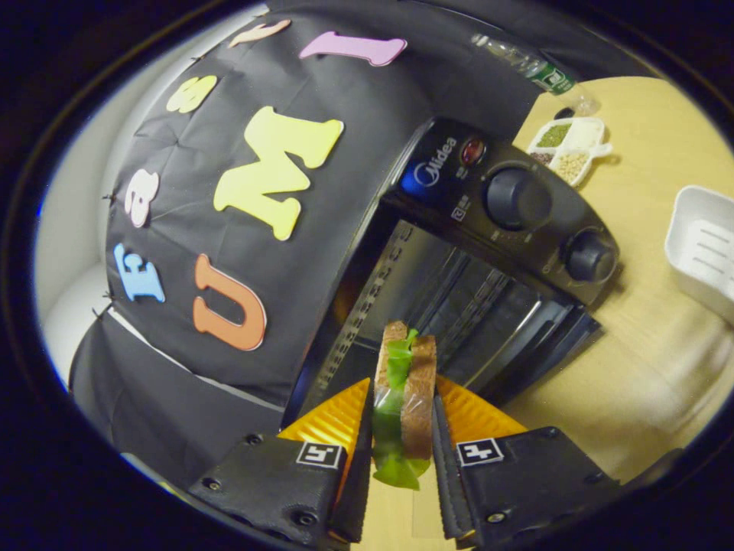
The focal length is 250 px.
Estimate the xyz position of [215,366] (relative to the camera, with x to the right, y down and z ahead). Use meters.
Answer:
(-0.665, 0.433, 0.839)

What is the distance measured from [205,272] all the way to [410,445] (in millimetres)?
786

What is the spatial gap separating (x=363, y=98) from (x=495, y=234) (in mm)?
542

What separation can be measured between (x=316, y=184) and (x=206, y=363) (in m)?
0.947

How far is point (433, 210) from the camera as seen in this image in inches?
4.21

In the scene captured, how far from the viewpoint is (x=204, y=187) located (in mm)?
558

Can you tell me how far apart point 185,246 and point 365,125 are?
26.26 inches

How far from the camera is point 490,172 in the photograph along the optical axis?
9.8cm

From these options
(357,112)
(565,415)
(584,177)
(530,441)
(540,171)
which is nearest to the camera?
(530,441)

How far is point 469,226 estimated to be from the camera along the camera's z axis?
0.362 ft

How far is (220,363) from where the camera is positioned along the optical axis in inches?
32.51

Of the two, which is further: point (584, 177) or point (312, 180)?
point (312, 180)

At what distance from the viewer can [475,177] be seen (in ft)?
0.325

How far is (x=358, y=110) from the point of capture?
0.439 m

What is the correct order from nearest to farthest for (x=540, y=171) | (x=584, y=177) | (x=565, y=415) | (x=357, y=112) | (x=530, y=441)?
(x=530, y=441) → (x=540, y=171) → (x=565, y=415) → (x=584, y=177) → (x=357, y=112)

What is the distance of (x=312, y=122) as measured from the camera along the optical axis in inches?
18.34

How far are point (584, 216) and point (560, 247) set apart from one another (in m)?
0.031

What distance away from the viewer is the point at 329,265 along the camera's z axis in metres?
0.596

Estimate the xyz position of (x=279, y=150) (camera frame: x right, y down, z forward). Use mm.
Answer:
(-223, -347, 505)

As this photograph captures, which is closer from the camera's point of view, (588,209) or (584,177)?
(588,209)

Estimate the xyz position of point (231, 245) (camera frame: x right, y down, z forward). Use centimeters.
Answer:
(-38.2, -9.6, 60.9)

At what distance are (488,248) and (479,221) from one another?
0.062ft

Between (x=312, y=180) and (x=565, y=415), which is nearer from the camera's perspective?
(x=565, y=415)
